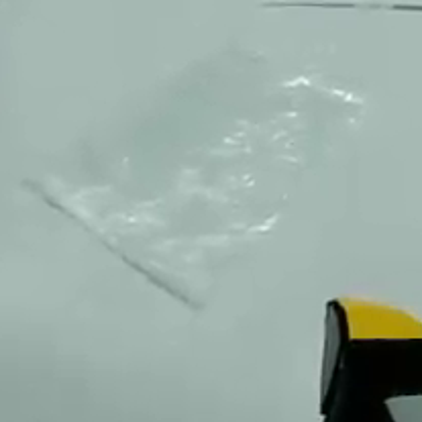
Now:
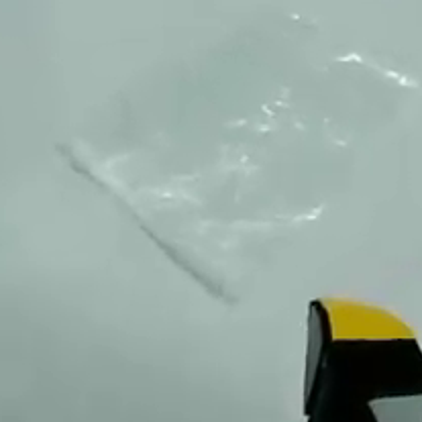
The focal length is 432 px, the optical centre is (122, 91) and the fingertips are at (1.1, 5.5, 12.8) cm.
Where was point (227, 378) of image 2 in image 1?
[200, 378]
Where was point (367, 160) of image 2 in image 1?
[321, 175]
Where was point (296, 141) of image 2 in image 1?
[252, 162]
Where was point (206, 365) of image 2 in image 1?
[180, 369]
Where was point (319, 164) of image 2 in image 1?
[274, 181]
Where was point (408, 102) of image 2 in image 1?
[361, 119]
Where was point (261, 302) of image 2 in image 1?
[227, 307]
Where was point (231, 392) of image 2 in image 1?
[205, 391]
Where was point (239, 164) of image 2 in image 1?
[199, 187]
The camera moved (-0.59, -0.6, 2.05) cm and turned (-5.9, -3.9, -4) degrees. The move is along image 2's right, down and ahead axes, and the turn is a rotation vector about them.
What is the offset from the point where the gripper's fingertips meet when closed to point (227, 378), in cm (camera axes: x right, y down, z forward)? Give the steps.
Match in image 1: (200, 378)
Lens distortion: significant, but it mostly cancels in the depth
Corrected for the turn = (200, 378) rotated by (5.9, 3.9, 4) degrees = (207, 326)
Parallax in y = 326 - 378 = -52 px
Pixels from centre = 326 - 91 = 235 px
Depth = (focal length · move down - pixels from centre · move ahead) / parallax = (432 · (-0.6) - 235 · 2.05) / (-52) = (-259.2 - 481.75) / (-52) = -740.95 / (-52) = 14.2 cm
Right of the camera ≈ 4.2 cm
Down from the camera ≈ 11.5 cm
Offset = (right, down, depth) - fingertips = (4.2, 11.5, 14.2) - (1.1, 5.5, 12.8) = (3.1, 6.0, 1.4) cm
If I closed now, would that point be between the fingertips? no
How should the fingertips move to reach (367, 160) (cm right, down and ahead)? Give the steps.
Match in image 1: (321, 175)
Lens distortion: too large to triangulate
Estimated depth ≈ 22.6 cm
Right of the camera ≈ 14.6 cm
Down from the camera ≈ 4.1 cm
Offset = (right, down, depth) - fingertips = (14.6, 4.1, 22.6) - (1.1, 5.5, 12.8) = (13.5, -1.4, 9.8) cm
If I closed now, would that point be between the fingertips? no
